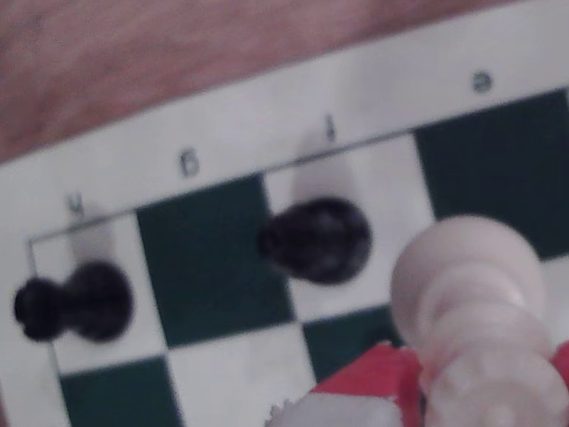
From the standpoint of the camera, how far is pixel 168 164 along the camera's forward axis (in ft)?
0.741

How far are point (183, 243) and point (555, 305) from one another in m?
0.094

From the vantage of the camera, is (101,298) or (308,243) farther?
(101,298)

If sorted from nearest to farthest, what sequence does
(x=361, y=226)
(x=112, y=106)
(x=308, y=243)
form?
(x=308, y=243)
(x=361, y=226)
(x=112, y=106)

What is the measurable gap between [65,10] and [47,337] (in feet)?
0.318

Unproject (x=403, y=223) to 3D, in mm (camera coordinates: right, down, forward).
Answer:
(28, 2, 206)

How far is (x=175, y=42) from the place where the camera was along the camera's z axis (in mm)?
228

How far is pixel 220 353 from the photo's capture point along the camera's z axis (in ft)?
0.721

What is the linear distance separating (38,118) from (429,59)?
4.50 inches

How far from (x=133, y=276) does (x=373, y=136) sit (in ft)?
0.243

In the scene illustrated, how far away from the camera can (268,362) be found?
0.216m

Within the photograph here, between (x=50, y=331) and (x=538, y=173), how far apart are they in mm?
122

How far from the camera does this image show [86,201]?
23.4cm

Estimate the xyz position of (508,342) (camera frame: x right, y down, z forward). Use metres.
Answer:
(0.028, 0.016, 0.107)

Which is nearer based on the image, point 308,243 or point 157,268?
point 308,243

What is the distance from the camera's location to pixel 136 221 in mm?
229

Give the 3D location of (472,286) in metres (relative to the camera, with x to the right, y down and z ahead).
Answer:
(0.027, 0.011, 0.126)

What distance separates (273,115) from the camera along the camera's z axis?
217mm

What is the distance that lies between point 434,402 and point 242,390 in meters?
0.119

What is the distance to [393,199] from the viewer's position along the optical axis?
207 millimetres

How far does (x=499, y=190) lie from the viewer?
0.654 ft

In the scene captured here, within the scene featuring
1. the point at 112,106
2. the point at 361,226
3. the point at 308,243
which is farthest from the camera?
the point at 112,106
